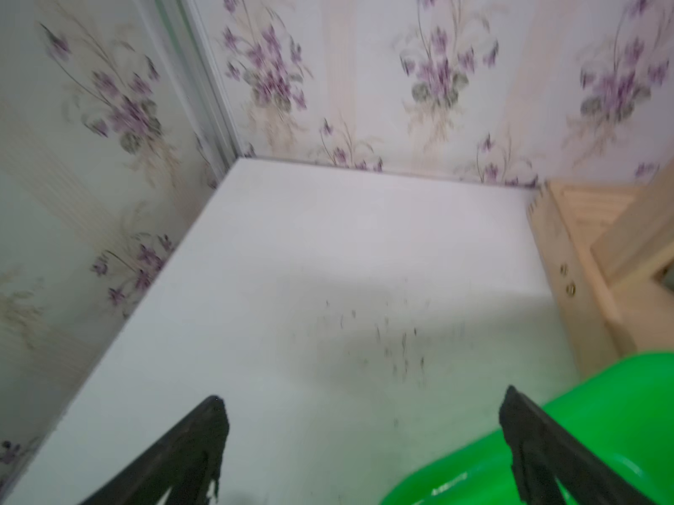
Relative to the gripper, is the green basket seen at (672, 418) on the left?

nope

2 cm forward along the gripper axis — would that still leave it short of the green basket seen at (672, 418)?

yep

